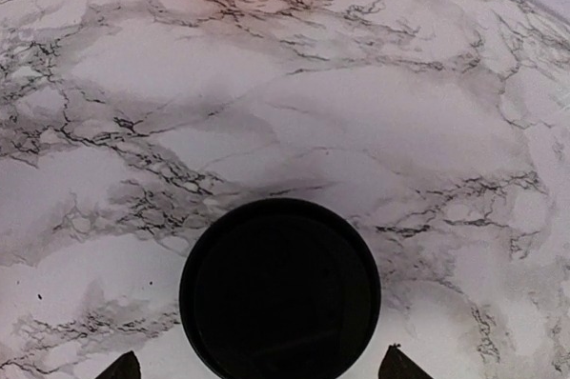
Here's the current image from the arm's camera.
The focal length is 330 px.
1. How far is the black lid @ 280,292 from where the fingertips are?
Around 39mm, I'd say.
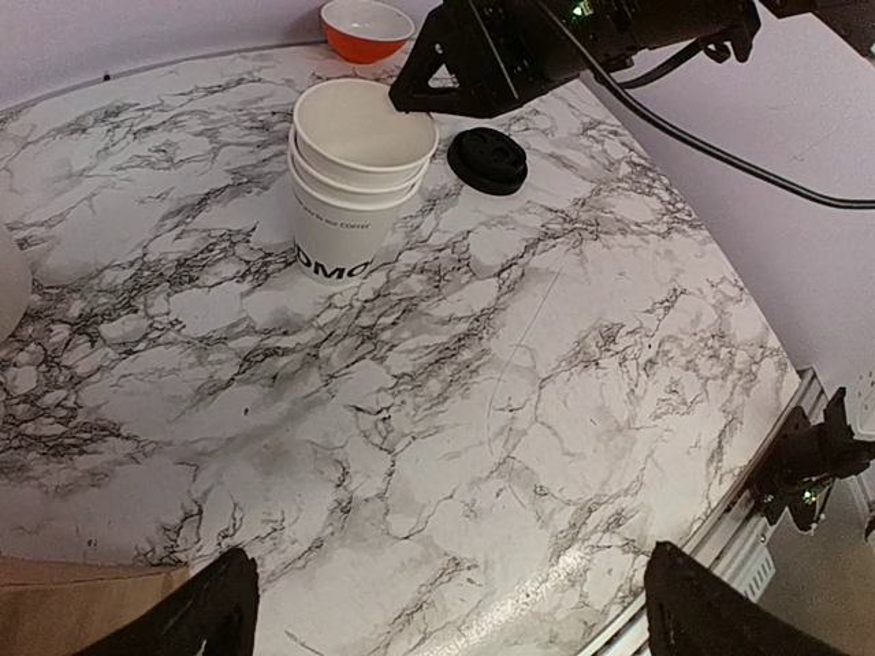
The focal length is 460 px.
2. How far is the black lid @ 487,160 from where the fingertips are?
Around 430mm, I'd say.
